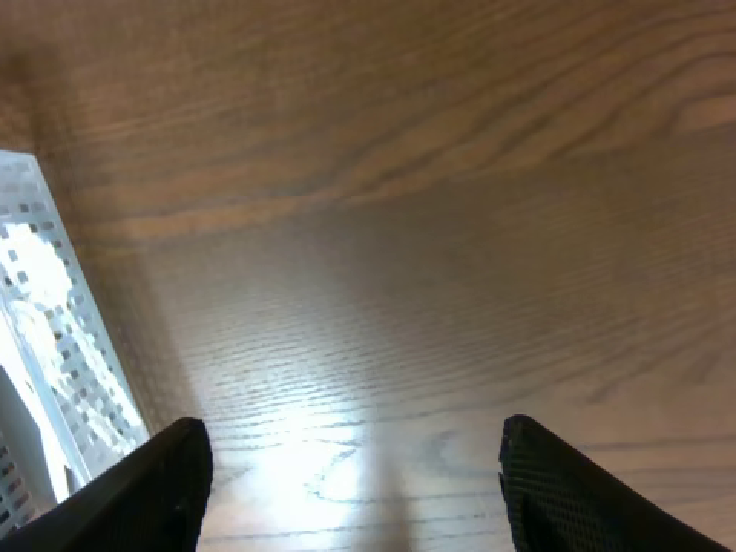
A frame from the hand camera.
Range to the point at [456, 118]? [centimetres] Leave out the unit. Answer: 32.9
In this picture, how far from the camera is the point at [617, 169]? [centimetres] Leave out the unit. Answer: 33.6
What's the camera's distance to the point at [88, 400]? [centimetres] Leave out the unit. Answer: 31.2
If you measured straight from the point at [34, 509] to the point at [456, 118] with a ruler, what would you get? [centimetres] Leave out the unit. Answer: 43.2
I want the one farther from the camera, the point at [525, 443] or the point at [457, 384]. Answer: point at [457, 384]
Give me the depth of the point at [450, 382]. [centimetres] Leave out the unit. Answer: 36.7
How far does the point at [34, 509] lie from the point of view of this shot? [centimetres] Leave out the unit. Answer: 37.7
